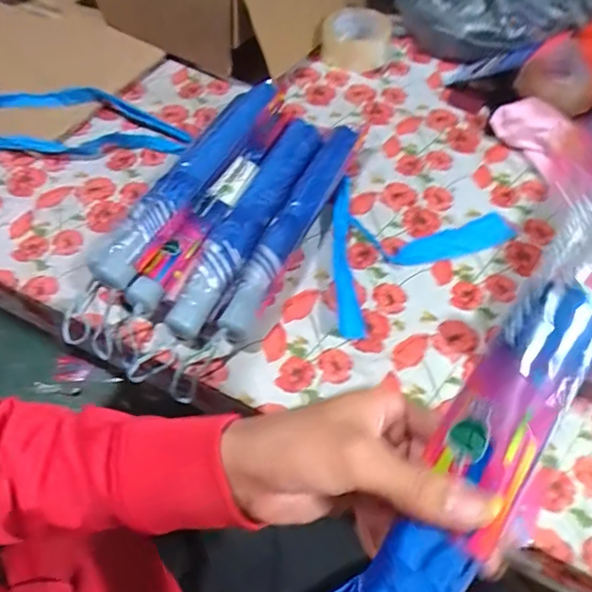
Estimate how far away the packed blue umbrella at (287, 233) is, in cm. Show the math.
Edges: (348, 128), (226, 336)
True size: about 29.7 cm
Size in the image = sqrt((348 - 226)^2 + (336 - 128)^2) = 241 px
Focal length: about 490 px
Depth = focal length * true size / size in the image = 490 * 29.7 / 241 = 60.4 cm
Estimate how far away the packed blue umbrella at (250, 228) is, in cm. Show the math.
Edges: (309, 123), (174, 335)
True size: about 30.4 cm
Size in the image = sqrt((309 - 174)^2 + (335 - 123)^2) = 251 px
Depth = focal length * true size / size in the image = 490 * 30.4 / 251 = 59.3 cm
